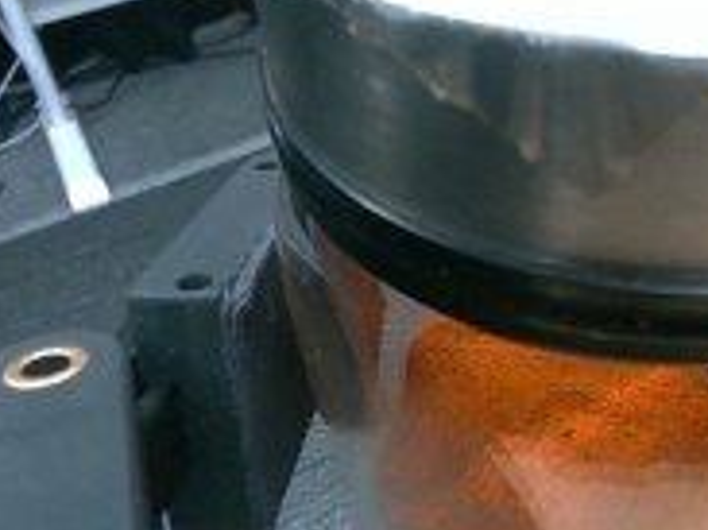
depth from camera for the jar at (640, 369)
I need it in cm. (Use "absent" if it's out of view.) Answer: 6.2
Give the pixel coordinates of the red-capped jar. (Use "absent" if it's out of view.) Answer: absent
